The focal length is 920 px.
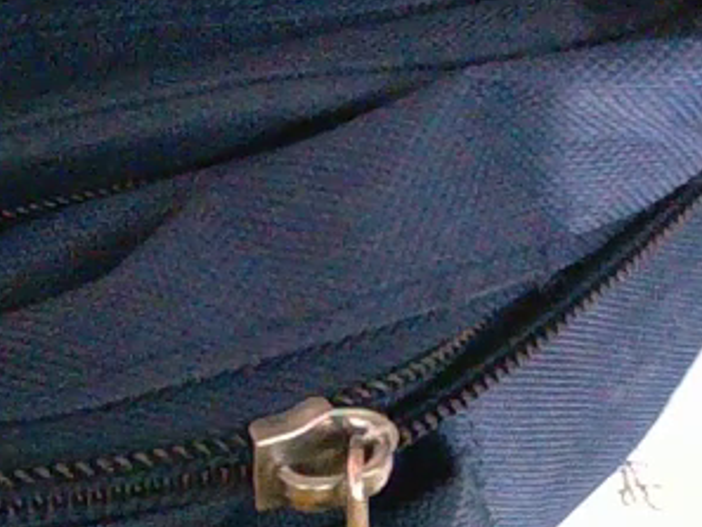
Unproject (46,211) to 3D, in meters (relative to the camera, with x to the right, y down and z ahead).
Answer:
(-0.032, -0.005, 0.097)

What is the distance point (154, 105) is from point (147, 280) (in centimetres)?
2.1

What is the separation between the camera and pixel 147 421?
0.279 ft

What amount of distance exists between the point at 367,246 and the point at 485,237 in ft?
0.040

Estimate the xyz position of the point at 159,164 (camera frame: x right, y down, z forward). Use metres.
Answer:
(-0.020, -0.010, 0.098)

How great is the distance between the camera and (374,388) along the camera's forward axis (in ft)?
0.287

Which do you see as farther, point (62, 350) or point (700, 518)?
point (700, 518)

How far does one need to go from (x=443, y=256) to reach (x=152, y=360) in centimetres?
3.0

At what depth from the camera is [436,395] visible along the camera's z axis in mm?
90

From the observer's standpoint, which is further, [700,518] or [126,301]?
[700,518]

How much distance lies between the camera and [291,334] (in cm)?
8.6

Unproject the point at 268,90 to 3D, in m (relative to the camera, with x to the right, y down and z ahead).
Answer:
(-0.009, -0.018, 0.099)

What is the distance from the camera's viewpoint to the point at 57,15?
10.1cm

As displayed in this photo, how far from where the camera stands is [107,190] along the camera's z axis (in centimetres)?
9.8

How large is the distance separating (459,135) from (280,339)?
0.088 feet

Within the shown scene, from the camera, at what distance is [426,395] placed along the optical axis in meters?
0.090

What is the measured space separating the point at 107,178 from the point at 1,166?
11mm

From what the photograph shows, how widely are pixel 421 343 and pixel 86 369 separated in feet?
0.105

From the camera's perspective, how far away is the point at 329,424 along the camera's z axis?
81mm

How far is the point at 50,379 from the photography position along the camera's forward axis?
0.277 ft
